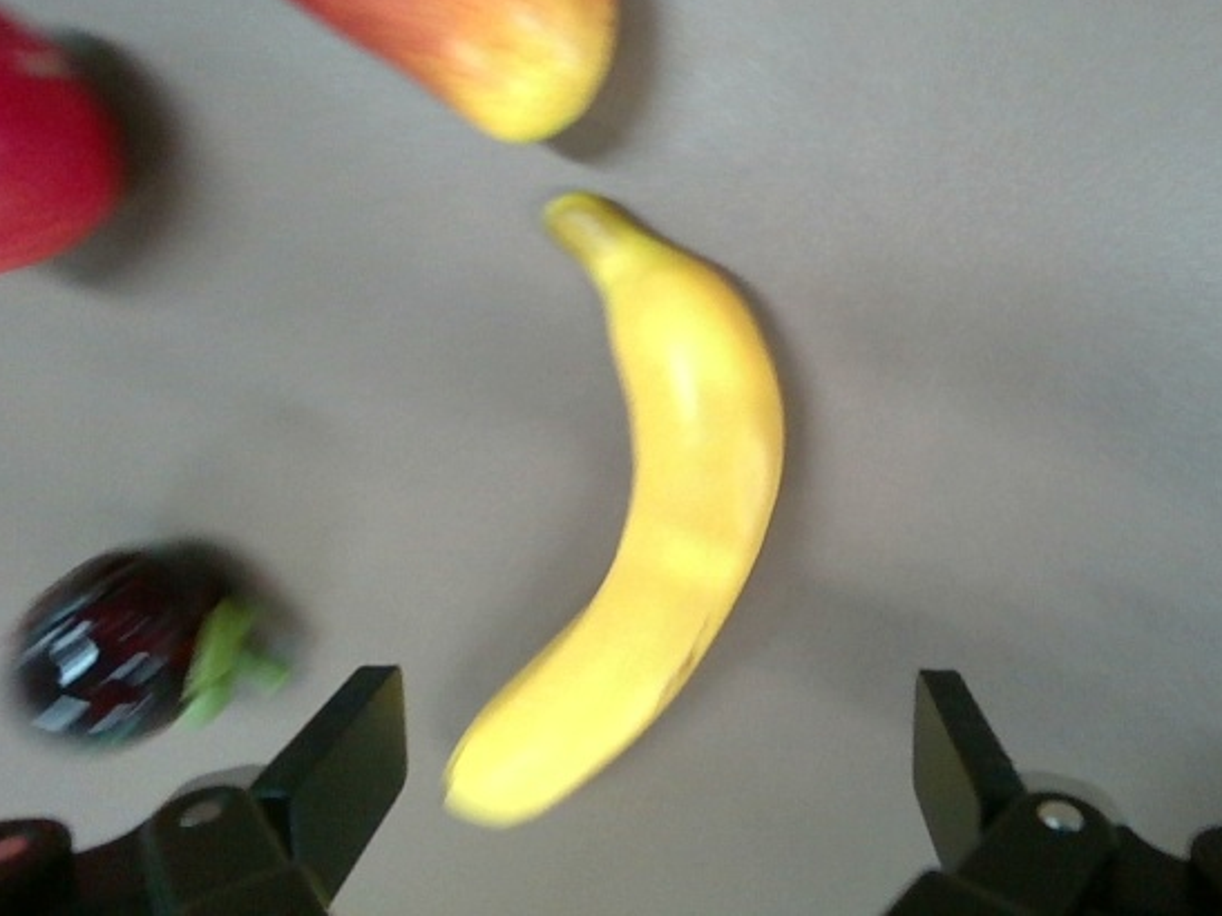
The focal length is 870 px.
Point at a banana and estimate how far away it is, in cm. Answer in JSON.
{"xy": [689, 347], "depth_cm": 21.1}
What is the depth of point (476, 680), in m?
0.28
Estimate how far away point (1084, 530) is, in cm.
23.5
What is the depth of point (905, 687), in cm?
25.6
